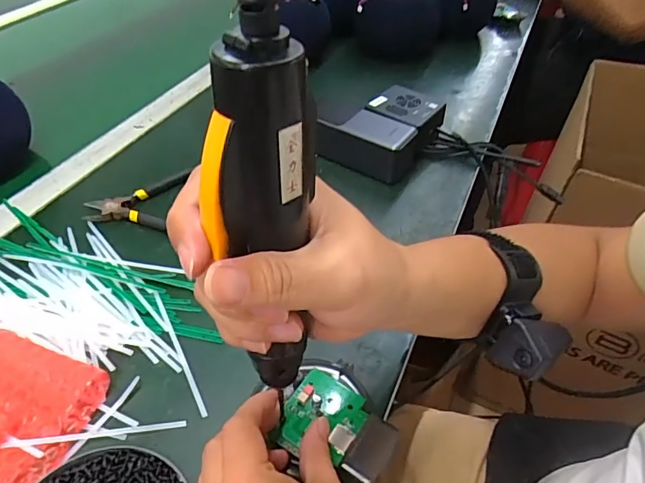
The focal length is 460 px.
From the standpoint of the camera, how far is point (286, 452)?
0.302m

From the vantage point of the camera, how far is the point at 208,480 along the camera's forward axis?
25.1cm

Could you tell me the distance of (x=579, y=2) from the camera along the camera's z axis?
1000mm

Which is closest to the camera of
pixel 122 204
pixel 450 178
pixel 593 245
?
pixel 593 245

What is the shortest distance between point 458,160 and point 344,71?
26.9 cm

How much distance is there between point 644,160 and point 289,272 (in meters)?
1.041

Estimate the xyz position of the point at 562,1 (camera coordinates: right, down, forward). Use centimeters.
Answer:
(51.7, -51.8, 99.5)

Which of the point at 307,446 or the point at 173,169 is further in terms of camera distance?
the point at 173,169

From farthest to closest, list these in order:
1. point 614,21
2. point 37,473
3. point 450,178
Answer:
point 614,21 > point 450,178 > point 37,473

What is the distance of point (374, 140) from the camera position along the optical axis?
1.636 feet

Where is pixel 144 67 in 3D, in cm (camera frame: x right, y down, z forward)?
(-34.5, -33.7, 89.1)

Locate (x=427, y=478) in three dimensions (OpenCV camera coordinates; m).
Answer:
(0.098, 0.222, 0.430)

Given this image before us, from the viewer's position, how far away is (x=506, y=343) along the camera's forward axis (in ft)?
0.933

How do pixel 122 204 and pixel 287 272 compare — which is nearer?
pixel 287 272

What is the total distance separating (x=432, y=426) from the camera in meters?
0.470

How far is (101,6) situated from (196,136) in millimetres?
575

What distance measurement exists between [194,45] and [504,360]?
0.818m

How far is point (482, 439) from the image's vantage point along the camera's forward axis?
1.492 feet

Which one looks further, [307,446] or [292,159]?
[307,446]

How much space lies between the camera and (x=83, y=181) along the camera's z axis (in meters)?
0.515

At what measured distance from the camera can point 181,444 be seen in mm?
316

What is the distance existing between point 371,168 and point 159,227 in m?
0.237

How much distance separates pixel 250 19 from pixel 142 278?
12.60 inches
